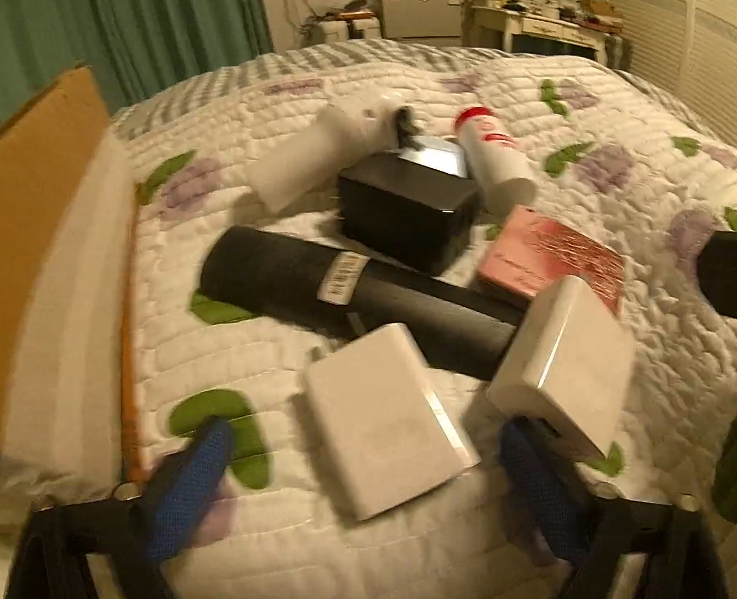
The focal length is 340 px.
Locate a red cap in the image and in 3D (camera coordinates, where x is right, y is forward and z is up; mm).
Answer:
[471, 114], at (70, 204, 127)

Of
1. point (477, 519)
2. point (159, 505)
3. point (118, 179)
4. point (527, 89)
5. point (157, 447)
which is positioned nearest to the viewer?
point (159, 505)

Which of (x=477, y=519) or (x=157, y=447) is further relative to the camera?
(x=157, y=447)

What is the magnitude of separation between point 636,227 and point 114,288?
0.291 metres

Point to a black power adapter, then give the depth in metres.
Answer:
(408, 209), 0.150 metres

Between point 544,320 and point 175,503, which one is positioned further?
point 544,320

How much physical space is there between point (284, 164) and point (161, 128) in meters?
0.174

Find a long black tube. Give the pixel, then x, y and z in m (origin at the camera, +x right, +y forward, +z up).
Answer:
(352, 293), at (-0.007, 0.142, 0.002)

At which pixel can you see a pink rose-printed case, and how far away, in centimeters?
[553, 260], 14.7 centimeters

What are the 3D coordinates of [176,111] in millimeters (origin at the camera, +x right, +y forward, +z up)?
(-184, 260, 186)

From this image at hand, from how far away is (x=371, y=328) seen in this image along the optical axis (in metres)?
0.141

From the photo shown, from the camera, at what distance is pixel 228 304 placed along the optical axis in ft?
0.520

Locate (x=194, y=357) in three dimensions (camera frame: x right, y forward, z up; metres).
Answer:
(-0.082, 0.146, -0.027)

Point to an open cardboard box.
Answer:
(5, 254)

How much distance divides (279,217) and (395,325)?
10.5cm

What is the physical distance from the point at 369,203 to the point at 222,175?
0.366 ft

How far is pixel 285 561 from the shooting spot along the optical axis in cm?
9.3

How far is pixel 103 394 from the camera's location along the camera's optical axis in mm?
105

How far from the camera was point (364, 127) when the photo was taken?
174mm

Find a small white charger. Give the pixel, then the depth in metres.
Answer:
(388,419), 0.113 metres

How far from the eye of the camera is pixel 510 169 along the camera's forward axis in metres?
0.173

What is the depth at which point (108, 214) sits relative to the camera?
134 millimetres

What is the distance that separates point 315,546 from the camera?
97 mm
